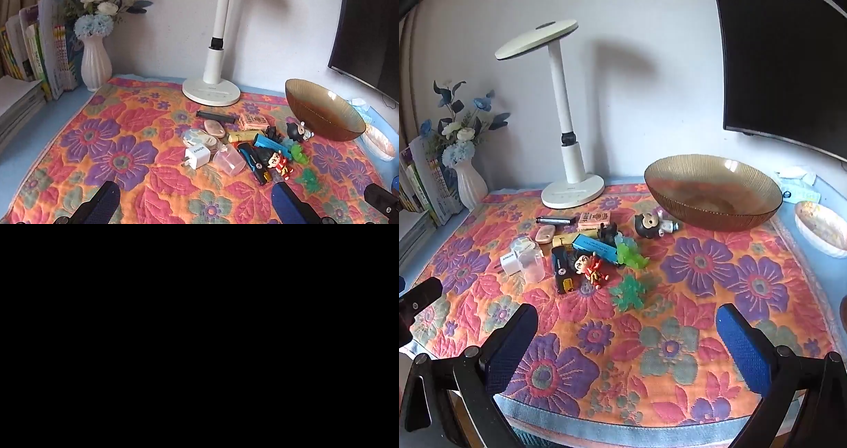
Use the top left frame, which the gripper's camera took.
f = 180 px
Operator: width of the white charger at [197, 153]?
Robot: Approx. 3.9 centimetres.
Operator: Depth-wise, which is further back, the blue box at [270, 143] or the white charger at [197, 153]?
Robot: The blue box.
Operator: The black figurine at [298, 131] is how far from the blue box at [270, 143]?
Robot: Approx. 8.5 centimetres.
